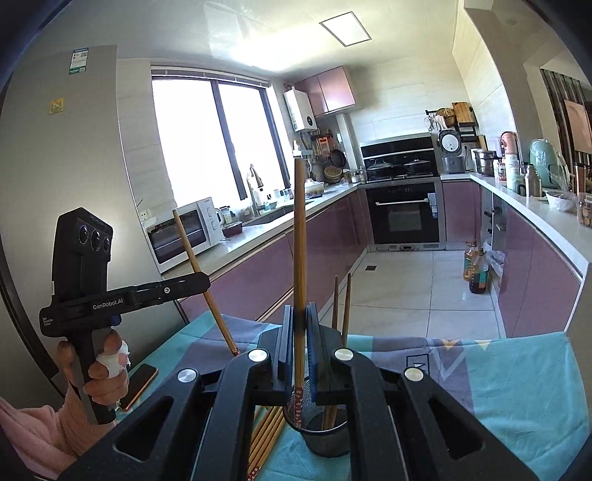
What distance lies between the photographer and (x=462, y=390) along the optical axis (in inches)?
8.68

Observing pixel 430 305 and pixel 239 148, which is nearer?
pixel 430 305

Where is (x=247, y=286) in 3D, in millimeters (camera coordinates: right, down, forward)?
(-229, 138, 1016)

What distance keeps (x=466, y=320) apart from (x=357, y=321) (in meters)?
0.78

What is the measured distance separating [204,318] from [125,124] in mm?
1220

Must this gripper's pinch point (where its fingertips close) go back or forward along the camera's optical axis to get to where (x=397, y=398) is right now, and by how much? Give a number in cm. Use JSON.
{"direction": "back", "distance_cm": 7.0}

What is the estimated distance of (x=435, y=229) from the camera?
2062mm

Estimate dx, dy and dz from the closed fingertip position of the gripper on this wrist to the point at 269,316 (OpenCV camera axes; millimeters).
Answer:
(-146, 264, 981)

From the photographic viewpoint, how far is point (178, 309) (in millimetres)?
731

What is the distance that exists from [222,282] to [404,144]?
8.043 feet

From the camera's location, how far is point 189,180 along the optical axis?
1476 mm

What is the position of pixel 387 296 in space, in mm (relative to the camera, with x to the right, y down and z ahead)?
(720, 320, 1703)

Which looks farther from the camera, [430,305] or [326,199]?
[326,199]

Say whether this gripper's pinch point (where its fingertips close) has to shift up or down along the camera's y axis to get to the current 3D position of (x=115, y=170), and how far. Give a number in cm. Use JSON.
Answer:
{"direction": "up", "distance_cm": 27.8}

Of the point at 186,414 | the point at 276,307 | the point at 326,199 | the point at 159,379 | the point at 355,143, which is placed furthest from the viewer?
the point at 355,143

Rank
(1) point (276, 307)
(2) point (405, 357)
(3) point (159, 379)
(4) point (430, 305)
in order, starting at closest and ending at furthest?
(2) point (405, 357), (3) point (159, 379), (1) point (276, 307), (4) point (430, 305)

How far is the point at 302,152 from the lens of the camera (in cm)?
237.2

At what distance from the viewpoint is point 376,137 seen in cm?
244.3

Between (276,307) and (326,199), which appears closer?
(276,307)

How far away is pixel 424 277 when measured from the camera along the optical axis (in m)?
1.78

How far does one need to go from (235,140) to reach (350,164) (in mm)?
1532

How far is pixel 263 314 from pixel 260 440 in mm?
870

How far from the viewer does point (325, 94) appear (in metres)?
2.25

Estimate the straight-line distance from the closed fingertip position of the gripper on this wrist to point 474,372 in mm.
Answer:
323

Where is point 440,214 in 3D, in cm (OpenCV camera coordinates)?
(144.9, -42.0, 195.3)

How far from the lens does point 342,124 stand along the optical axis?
2.52m

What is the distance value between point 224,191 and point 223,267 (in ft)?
3.52
